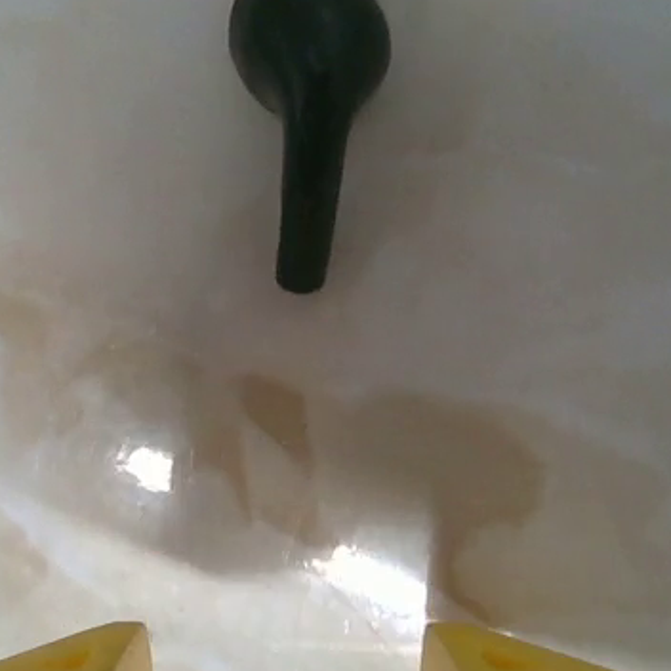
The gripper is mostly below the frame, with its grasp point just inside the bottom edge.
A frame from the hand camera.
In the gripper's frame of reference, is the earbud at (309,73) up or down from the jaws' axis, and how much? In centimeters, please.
Up: 7 centimeters.
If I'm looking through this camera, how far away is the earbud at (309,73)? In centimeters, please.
Approx. 7 centimeters.
